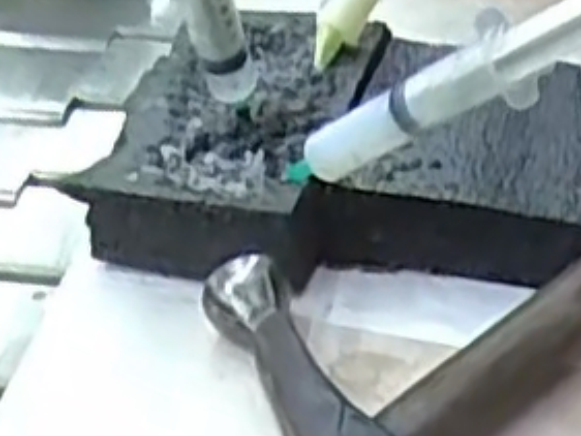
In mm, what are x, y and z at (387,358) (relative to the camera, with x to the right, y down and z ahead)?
(30, 44, 372)

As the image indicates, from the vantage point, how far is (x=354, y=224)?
393 millimetres

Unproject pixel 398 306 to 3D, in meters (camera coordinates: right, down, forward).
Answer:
(0.035, 0.029, 0.392)

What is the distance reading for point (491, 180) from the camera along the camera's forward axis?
1.278ft

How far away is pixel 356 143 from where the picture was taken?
14.41 inches

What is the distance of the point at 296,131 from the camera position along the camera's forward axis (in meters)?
0.416

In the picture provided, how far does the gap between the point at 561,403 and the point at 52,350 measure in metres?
0.183

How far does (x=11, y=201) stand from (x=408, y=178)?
22.3 centimetres

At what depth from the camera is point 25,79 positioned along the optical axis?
2.105 feet

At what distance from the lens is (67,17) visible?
2.200ft

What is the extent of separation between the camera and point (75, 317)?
430 millimetres

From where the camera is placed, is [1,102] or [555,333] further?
[1,102]

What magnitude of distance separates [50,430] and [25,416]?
0.070ft

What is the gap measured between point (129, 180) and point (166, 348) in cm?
5.6

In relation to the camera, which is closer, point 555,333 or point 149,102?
point 555,333

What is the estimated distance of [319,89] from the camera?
43.3cm

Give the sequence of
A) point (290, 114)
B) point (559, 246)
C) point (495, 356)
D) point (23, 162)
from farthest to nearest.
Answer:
point (23, 162)
point (290, 114)
point (559, 246)
point (495, 356)

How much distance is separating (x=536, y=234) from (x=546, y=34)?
0.088 metres

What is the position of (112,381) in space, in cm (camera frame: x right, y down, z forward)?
(-5.8, 5.3, 39.1)

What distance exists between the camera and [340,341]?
381 mm

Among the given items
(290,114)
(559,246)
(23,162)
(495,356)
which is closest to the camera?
(495,356)

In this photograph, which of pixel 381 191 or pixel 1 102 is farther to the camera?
pixel 1 102

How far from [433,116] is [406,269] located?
0.073 metres
